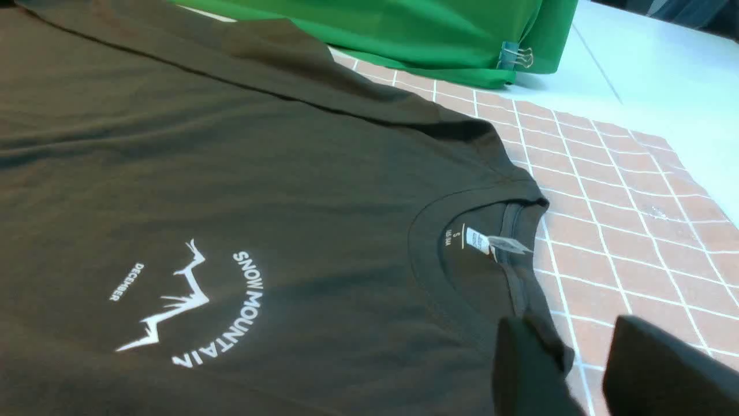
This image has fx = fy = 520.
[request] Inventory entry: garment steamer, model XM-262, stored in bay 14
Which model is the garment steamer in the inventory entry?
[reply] Model XM-262
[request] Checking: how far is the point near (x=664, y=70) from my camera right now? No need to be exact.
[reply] Approx. 0.80 metres.
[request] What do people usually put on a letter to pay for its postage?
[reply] A stamp
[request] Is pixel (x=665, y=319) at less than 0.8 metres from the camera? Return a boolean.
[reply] True
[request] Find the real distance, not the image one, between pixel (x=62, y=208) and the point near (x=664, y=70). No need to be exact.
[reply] Approx. 0.83 metres.
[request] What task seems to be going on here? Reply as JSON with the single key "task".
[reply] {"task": "handling or folding a T-shirt"}
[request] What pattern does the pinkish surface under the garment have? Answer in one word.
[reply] Grid
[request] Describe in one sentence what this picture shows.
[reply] A dark T-shirt with a white mountain graphic lies spread out on a surface with a grid pattern, with green fabric behind it and dark gripper fingers at the bottom edge.
